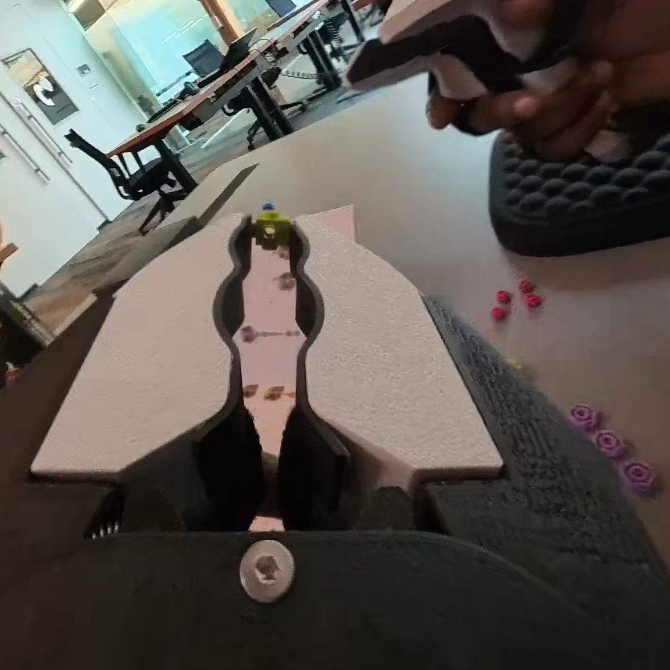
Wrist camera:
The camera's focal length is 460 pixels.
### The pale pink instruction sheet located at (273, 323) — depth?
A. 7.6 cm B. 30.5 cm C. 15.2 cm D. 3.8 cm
B

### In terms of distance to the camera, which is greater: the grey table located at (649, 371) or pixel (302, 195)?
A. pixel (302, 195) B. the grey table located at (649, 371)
A

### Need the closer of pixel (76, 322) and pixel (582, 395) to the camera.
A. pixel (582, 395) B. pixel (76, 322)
B

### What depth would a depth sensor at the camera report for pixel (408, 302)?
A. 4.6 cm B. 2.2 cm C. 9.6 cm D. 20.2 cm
C

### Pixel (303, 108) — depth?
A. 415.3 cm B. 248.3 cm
A

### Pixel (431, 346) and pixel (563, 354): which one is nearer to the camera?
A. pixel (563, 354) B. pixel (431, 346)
B

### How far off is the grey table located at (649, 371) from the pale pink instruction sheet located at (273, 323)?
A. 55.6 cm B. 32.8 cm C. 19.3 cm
C

